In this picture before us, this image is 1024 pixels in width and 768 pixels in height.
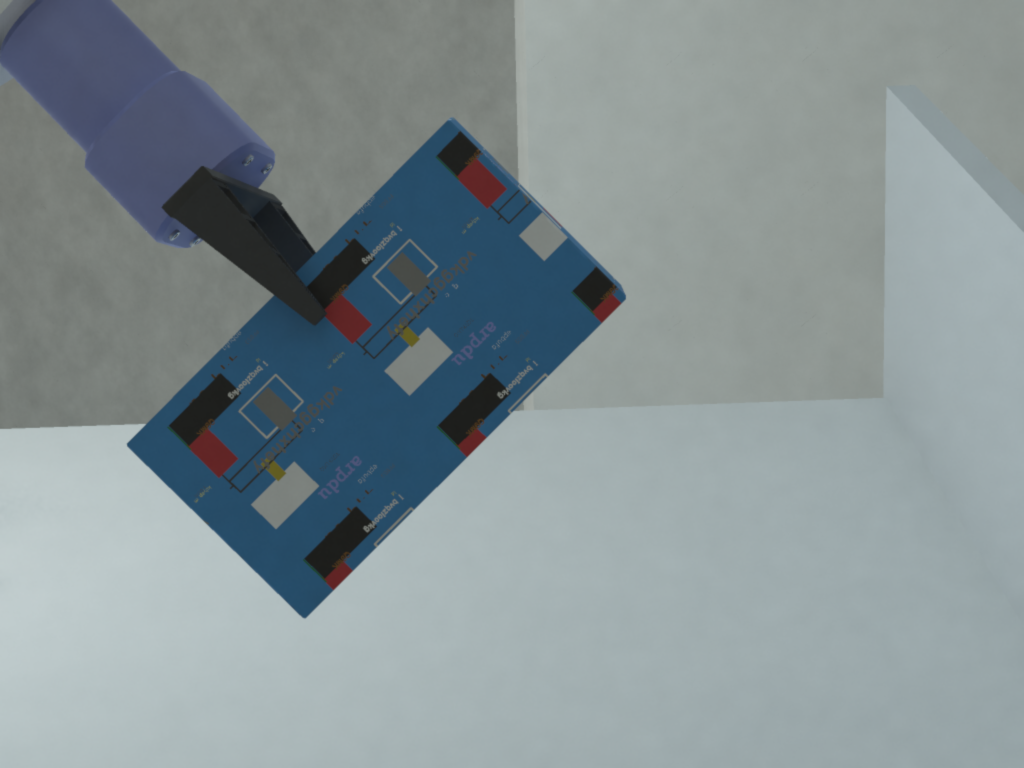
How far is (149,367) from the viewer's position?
4.479 meters

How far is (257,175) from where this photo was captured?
3.935ft

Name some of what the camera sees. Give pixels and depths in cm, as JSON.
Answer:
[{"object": "box", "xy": [379, 369], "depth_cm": 114.4}]

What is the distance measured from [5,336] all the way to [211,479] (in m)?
3.548

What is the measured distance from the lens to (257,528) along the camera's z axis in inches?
45.27

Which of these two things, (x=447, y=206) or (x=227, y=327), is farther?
(x=227, y=327)

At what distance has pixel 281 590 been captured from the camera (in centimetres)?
115.2

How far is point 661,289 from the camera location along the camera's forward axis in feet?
8.505

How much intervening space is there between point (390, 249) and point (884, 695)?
0.595 meters

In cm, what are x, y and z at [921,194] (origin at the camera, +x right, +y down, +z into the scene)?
(26.9, -12.4, 201.5)

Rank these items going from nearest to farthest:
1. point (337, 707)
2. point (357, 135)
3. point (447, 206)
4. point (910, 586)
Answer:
point (447, 206) → point (337, 707) → point (910, 586) → point (357, 135)

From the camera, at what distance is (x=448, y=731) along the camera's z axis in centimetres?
160.3

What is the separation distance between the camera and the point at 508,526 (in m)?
1.928

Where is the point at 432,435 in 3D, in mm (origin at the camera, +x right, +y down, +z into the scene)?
(-30, 19, 1146)

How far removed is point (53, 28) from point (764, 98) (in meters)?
1.440

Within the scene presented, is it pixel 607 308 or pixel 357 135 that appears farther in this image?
pixel 357 135

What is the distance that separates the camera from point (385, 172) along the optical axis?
13.598 ft

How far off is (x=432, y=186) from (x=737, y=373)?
1497 millimetres
